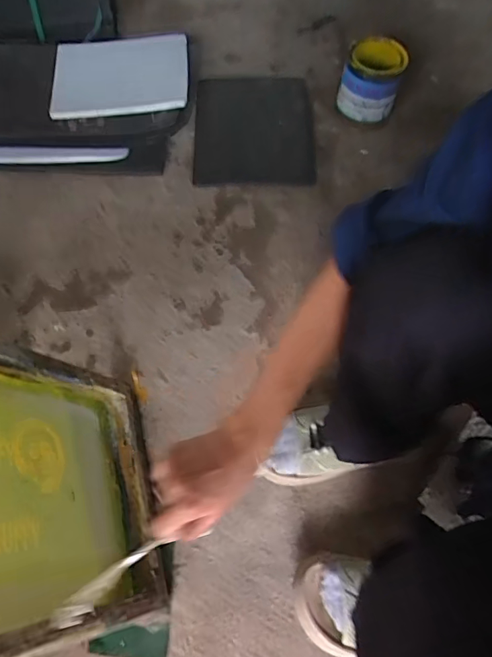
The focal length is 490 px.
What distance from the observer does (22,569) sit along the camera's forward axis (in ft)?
1.528

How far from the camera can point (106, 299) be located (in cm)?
80.4

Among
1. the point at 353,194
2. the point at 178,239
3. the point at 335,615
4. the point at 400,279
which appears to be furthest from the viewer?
the point at 353,194

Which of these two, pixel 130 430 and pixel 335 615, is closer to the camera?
pixel 335 615

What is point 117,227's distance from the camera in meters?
0.870

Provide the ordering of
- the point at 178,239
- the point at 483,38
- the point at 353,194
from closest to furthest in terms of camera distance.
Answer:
the point at 178,239
the point at 353,194
the point at 483,38

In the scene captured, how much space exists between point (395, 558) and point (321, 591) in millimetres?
284

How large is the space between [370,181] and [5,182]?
69.2 cm

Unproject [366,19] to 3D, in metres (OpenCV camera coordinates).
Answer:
(0.309, -0.791, 1.244)

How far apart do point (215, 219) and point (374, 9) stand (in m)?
0.885

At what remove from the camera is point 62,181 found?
892mm

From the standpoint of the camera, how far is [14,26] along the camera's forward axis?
1.123 meters

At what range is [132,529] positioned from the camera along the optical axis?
0.614 meters

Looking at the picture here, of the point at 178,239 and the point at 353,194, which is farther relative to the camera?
the point at 353,194

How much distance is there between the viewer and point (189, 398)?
718 millimetres

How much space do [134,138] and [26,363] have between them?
49.8 centimetres

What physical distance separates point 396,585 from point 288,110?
0.953 meters

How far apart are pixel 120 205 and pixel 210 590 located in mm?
633

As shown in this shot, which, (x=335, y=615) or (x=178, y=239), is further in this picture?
(x=178, y=239)

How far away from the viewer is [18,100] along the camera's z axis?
1.065 metres

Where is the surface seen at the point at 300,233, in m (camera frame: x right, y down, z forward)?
(0.099, -0.172, 0.886)

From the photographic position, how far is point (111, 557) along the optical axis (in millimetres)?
586

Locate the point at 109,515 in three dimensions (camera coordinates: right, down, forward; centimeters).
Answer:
(-17.2, 23.4, 61.1)
